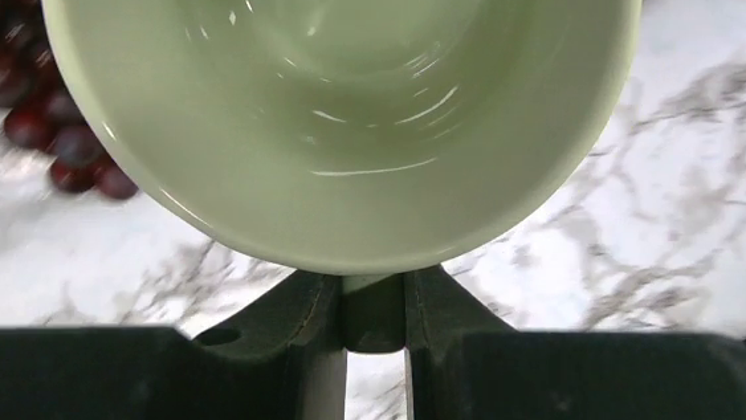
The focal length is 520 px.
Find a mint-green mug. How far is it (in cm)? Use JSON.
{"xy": [349, 56], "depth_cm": 13.8}
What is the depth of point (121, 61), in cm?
8.6
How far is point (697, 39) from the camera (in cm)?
38.2
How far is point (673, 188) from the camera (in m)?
0.387
